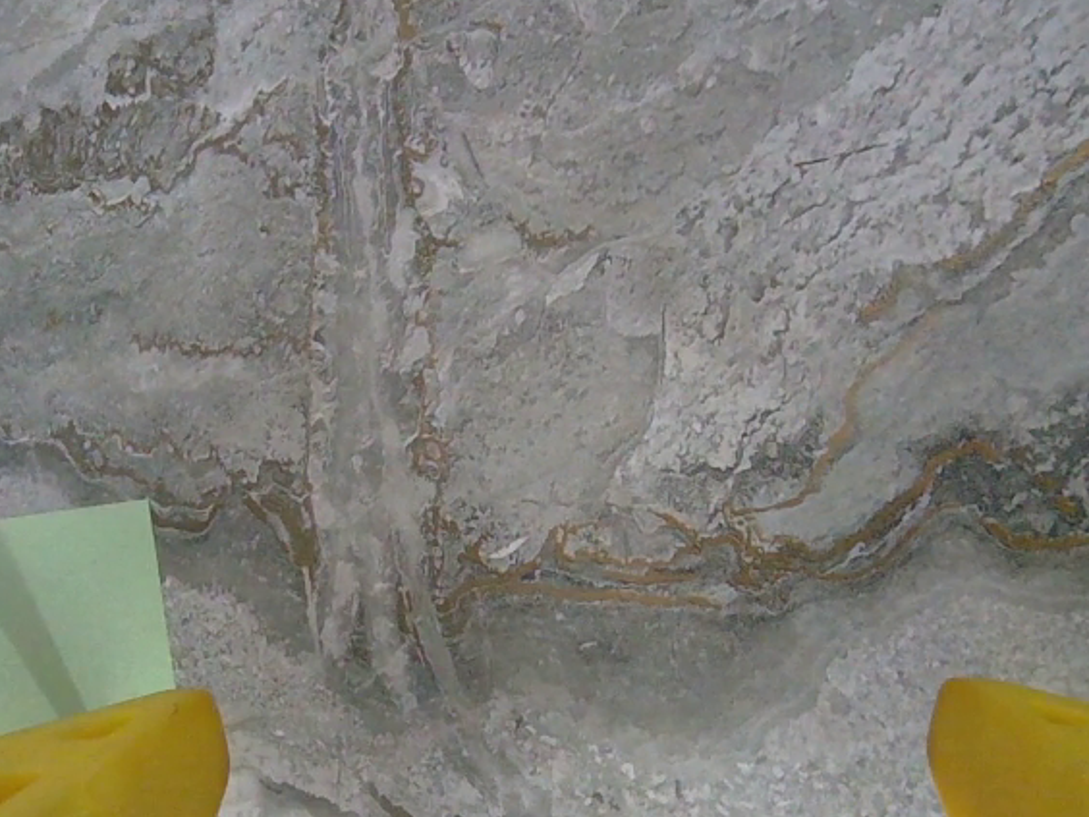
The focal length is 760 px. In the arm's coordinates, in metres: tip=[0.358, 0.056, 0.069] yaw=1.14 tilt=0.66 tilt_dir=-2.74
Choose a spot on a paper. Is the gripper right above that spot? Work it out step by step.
Paper: pixel (68, 603)
Where the gripper would land: (721, 619)
Gap right in the picture ≈ -0.223 m
Gap up in the picture ≈ -0.019 m, after correcting for the viewing angle (in raw pixels, the point is above the landing spot)
Picture right, in the arm's axes = (cos(yaw), sin(yaw)) = (cos(1.14), sin(1.14)) = (0.418, 0.909)
Picture up, in the arm's axes = (-sin(yaw), cos(yaw)) = (-0.909, 0.418)
Move = gap right × picture right + gap up × picture up = -0.223 × (0.418, 0.909) + (-0.019) × (-0.909, 0.418) = (-0.076, -0.211) m
New position = tip + move = (0.358, 0.056) + (-0.076, -0.211) = (0.282, -0.155) m
Length of the move = √((-0.076)² + (-0.211)²) = 0.224 m
Lined up (within 0.02 m)? 0.224 ≥ 0.02, so no
